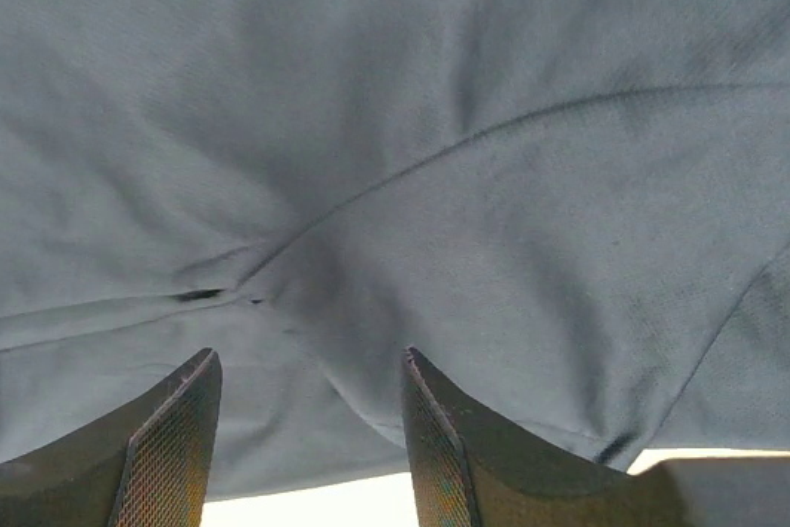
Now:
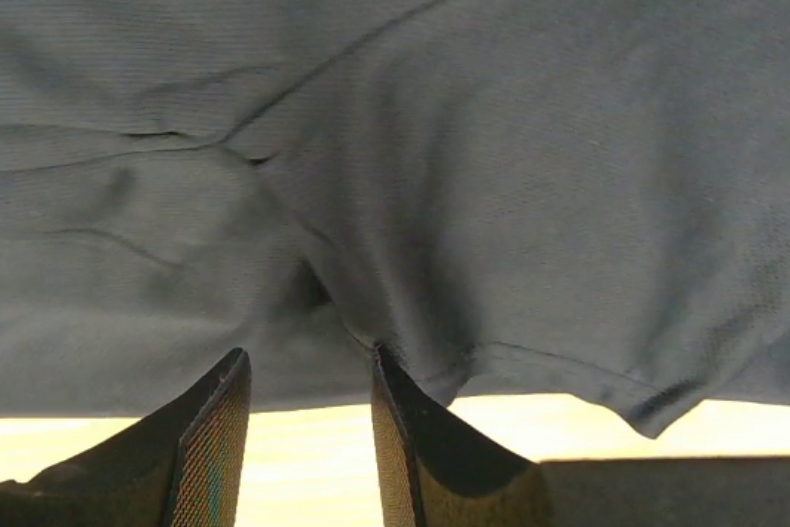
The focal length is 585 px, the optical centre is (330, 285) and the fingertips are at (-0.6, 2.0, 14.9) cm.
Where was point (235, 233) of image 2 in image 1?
[256, 356]
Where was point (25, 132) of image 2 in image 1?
[106, 305]
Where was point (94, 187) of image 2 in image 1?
[159, 336]
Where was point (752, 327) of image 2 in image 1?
[656, 384]
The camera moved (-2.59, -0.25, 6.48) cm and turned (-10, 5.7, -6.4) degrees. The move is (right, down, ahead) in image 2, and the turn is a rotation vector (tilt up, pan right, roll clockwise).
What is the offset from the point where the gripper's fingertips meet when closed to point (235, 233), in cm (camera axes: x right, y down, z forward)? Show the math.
Match in image 1: (256, 356)
Lens distortion: small
With the camera's turn undone = (256, 356) rotated by (10, -5.7, 6.4) degrees = (195, 242)
Shift in x = 195 - 235 = -40 px
Pixels from centre = 195 - 330 = -135 px
Depth = (focal length * move right - pixels from centre * move ahead) / shift = (585 * (-2.59) - (-135) * 6.48) / (-40) = (-1515.15 - (-874.8)) / (-40) = -640.35 / (-40) = 16.0 cm
Right of the camera = (x - centre x) * depth / focal length = (235 - 330) * 16.0 / 585 = -2.6 cm
Down from the camera = (y - centre y) * depth / focal length = (233 - 285) * 16.0 / 585 = -1.4 cm
Offset = (right, down, depth) - fingertips = (-2.6, -1.4, 16.0) - (-0.6, 2.0, 14.9) = (-2.0, -3.4, 1.1) cm
If I closed now, would that point be between the fingertips? no
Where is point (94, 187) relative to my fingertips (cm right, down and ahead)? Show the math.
Match in image 1: (159, 336)
Lens distortion: small
With the camera's turn undone = (159, 336) rotated by (10, -5.7, 6.4) degrees = (94, 210)
Shift in y = 210 - 187 = 23 px
Pixels from centre = 210 - 285 = -75 px
Depth = (focal length * move down - pixels from centre * move ahead) / shift = (585 * (-0.25) - (-75) * 6.48) / 23 = (-146.25 - (-486)) / 23 = 339.75 / 23 = 14.8 cm
Right of the camera = (x - centre x) * depth / focal length = (94 - 330) * 14.8 / 585 = -6.0 cm
Down from the camera = (y - centre y) * depth / focal length = (187 - 285) * 14.8 / 585 = -2.5 cm
Offset = (right, down, depth) - fingertips = (-6.0, -2.5, 14.8) - (-0.6, 2.0, 14.9) = (-5.4, -4.5, -0.1) cm
If I closed now, would that point be between the fingertips? no
